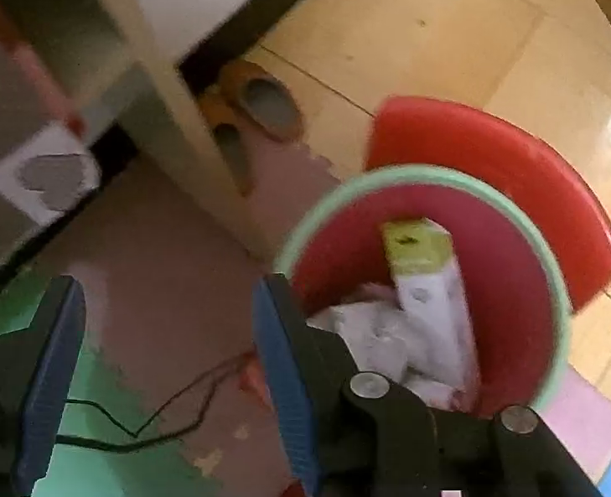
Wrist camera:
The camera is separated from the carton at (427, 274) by 46.5cm.
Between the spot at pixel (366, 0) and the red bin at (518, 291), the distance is 88.6cm.
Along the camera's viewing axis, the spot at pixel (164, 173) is 101.4cm out.
